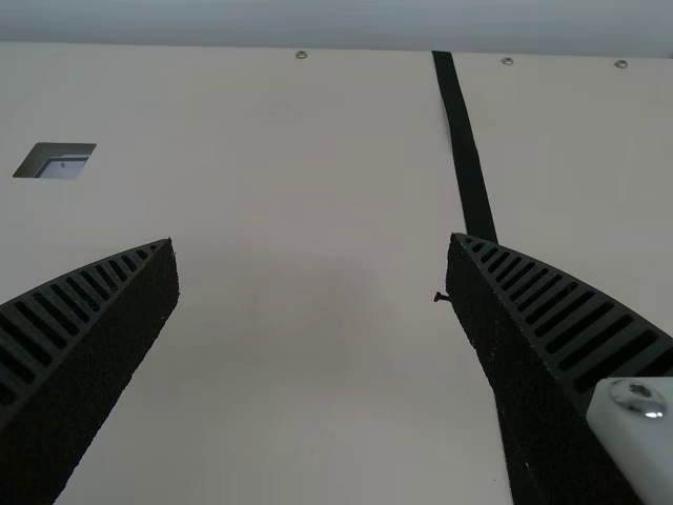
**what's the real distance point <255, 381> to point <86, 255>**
18.3cm

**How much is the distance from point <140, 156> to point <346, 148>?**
20.5cm

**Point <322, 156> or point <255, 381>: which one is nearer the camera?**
point <255, 381>

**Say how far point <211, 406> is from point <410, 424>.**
12.8cm

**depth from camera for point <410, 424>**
26.0cm

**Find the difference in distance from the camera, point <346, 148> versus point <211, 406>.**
15.0cm

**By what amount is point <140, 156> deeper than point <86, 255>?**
7.2cm

